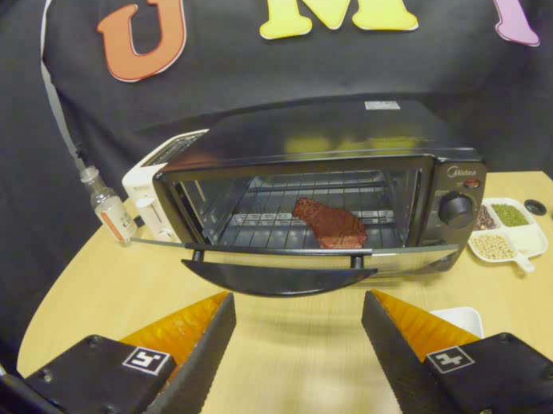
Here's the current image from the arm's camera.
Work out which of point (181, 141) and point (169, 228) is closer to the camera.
Point (169, 228), it seems.

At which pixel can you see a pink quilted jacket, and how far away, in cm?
This image doesn't seem to have a pink quilted jacket in it.

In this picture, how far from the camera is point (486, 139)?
Around 45.0 cm.

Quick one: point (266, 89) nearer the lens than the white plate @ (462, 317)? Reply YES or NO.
NO.

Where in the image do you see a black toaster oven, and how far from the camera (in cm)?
(326, 185), 43.3 cm

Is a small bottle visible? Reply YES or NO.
YES.

